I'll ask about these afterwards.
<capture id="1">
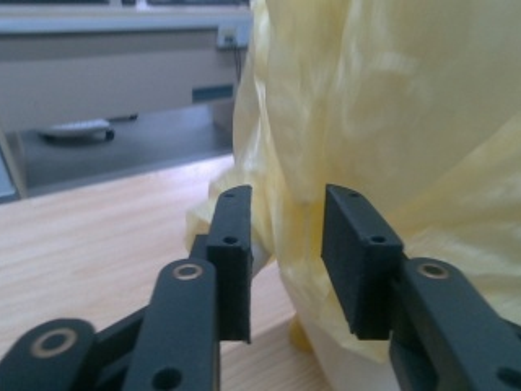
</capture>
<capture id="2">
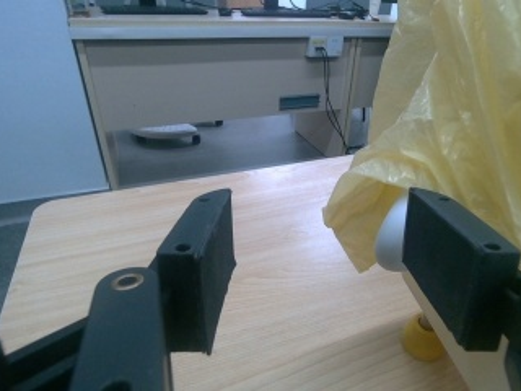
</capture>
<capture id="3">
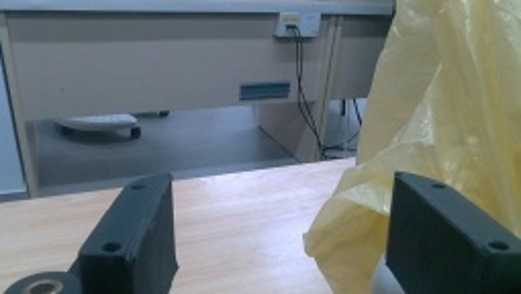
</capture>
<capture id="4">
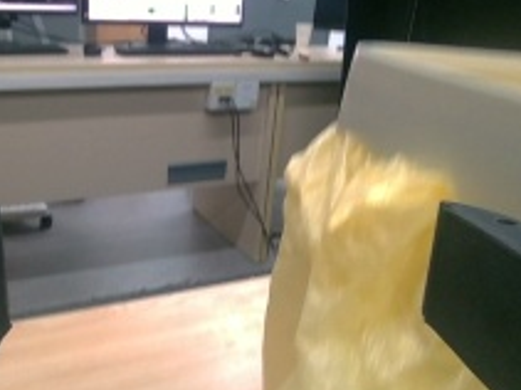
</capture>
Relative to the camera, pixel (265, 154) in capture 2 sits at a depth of 205.5 cm.
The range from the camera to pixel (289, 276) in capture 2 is 37.6 cm.
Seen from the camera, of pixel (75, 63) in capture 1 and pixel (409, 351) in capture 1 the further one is pixel (75, 63) in capture 1.
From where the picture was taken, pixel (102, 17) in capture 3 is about 140.5 cm away.
